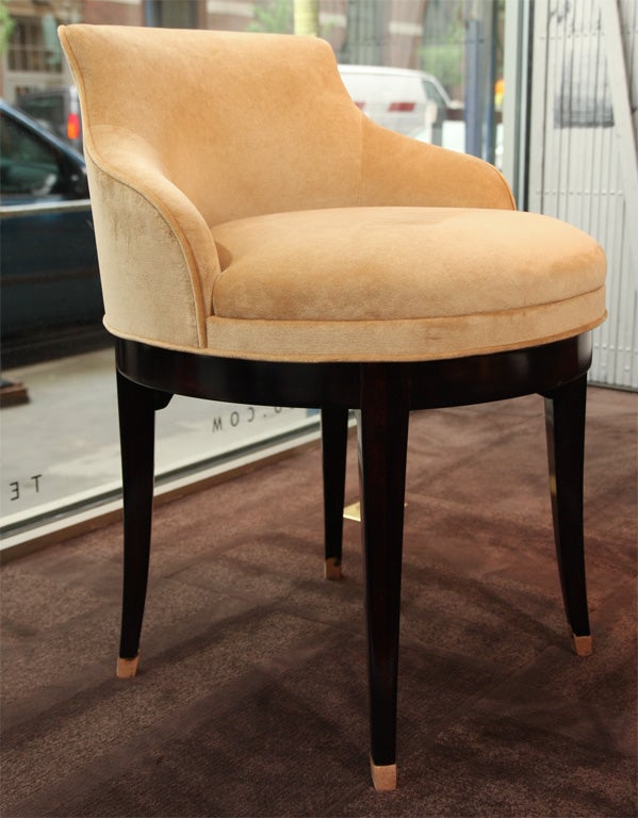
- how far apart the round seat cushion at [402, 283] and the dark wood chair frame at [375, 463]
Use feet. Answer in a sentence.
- The vector from the round seat cushion at [402, 283] to the dark wood chair frame at [375, 463] has a length of 0.6 feet.
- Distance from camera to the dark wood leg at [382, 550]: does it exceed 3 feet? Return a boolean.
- True
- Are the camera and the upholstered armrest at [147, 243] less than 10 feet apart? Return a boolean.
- True
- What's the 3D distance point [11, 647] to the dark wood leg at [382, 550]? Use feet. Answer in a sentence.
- In the real scene, point [11, 647] and the dark wood leg at [382, 550] are separated by 2.1 feet, point to point.
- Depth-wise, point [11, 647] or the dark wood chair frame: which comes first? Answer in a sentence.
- Weighing point [11, 647] against the dark wood chair frame for camera distance, the nearer is the dark wood chair frame.
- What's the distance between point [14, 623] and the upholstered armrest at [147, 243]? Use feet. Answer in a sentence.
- As the crow flies, point [14, 623] to the upholstered armrest at [147, 243] is 2.3 feet.
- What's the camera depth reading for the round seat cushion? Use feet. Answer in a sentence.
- The distance between the lens and the round seat cushion is 5.1 feet.
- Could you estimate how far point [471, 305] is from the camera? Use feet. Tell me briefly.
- The picture puts point [471, 305] at a depth of 5.2 feet.
